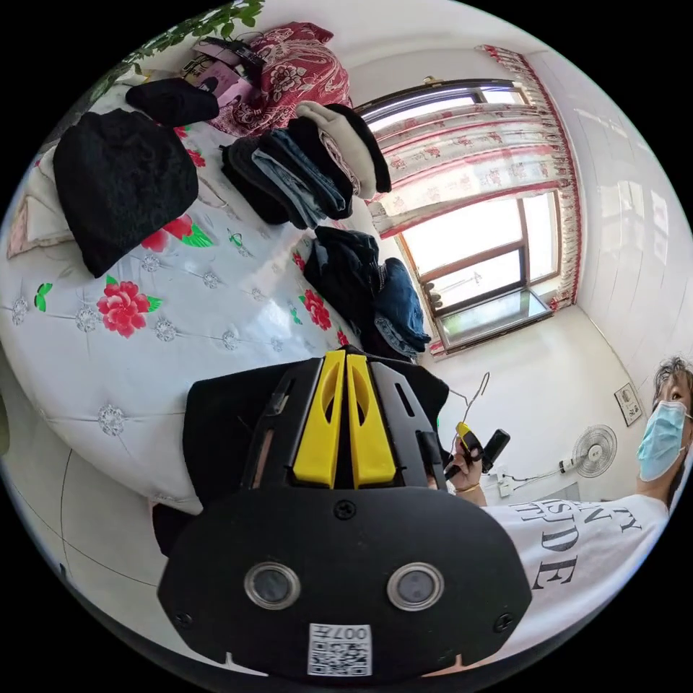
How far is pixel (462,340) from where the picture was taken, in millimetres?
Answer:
2632 mm
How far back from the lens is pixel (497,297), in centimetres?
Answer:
254.8 cm
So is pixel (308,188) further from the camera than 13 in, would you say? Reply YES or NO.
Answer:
YES
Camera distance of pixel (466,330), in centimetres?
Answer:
290.8 cm
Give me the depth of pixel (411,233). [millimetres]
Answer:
2144 mm
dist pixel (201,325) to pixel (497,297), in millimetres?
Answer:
3476 mm
